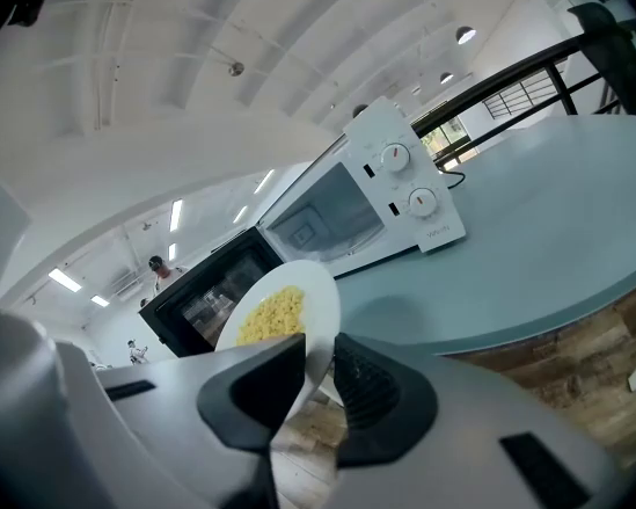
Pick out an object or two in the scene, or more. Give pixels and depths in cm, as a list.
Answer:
- plate (318, 305): 13.2 cm

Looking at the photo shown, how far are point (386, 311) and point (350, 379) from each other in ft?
0.616

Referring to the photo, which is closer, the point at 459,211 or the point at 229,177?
the point at 459,211

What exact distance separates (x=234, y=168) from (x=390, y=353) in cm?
296.0

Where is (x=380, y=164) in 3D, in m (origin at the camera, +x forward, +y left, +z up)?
(0.230, -0.092, 0.132)

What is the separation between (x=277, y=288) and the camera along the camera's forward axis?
0.166 m

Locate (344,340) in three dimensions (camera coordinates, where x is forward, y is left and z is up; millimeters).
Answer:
(95, -15, -50)

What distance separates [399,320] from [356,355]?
0.170 meters

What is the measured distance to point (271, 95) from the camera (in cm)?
274.5

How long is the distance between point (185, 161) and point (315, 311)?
8.791 ft

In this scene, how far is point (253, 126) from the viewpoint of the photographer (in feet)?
9.131

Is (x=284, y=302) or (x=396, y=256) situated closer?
(x=284, y=302)

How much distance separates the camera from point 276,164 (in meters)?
3.091

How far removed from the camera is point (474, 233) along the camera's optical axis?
23.4 cm

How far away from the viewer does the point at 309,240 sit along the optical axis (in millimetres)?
621

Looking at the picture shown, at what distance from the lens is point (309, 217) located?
650mm

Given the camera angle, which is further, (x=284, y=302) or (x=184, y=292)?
(x=184, y=292)

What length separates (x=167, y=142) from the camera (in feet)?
5.234
